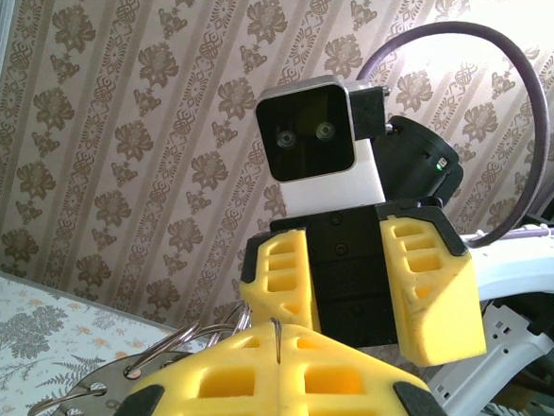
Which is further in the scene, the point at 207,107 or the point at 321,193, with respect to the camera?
the point at 207,107

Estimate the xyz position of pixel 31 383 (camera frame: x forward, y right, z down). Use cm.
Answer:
(46.8, -31.9, 22.8)

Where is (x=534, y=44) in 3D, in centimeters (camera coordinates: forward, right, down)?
(63.6, 44.5, -28.1)

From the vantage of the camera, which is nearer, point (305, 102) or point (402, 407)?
point (402, 407)

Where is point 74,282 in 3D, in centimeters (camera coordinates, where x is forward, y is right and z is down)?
(71.1, -39.9, 14.6)

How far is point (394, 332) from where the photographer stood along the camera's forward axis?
172mm

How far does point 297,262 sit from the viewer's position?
5.52 inches

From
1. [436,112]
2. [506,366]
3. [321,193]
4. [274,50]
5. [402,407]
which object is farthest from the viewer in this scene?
[436,112]

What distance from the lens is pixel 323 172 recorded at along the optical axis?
0.574ft

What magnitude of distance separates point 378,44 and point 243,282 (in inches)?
23.65

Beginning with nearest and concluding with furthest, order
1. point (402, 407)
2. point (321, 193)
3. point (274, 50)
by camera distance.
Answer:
1. point (402, 407)
2. point (321, 193)
3. point (274, 50)

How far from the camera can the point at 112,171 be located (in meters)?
0.654

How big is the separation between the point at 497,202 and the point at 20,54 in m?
0.894

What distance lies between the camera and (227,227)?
2.288 feet

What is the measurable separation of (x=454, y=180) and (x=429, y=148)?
4.2 cm

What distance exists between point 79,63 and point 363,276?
0.624m

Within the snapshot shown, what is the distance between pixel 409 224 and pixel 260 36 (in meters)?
0.549

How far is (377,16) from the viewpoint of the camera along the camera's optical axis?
608 millimetres

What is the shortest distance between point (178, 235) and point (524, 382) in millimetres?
1214

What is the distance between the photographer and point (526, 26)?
627 millimetres

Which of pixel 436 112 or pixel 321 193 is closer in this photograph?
pixel 321 193

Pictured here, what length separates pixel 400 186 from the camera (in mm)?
242

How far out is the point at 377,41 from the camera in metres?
0.619
